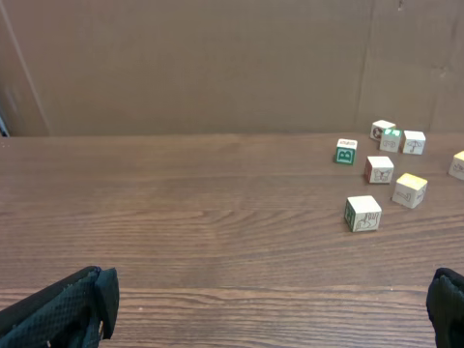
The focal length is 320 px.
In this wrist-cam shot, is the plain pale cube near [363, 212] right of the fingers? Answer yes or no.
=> Yes
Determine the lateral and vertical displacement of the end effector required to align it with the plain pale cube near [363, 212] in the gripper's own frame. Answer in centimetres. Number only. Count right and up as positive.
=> 11.5, -11.9
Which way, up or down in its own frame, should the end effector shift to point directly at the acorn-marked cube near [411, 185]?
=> down
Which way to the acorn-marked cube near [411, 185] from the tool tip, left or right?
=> right
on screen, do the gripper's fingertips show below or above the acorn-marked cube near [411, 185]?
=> Below
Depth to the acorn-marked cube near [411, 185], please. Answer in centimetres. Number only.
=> 39.3
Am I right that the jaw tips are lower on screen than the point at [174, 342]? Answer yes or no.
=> No
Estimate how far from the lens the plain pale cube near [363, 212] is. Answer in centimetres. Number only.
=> 34.9
